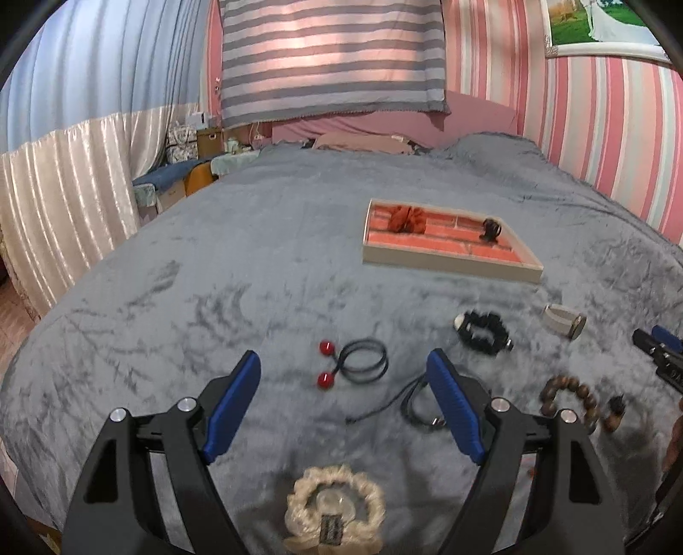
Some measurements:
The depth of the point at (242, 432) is 7 inches.
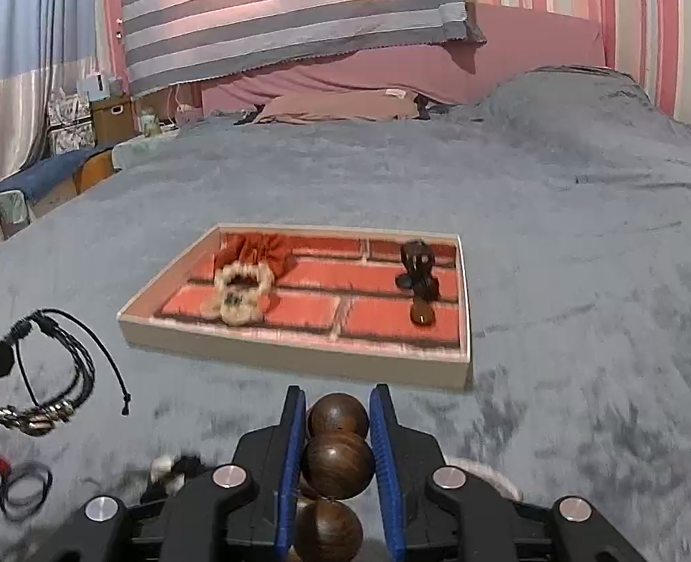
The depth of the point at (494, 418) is 11 inches.
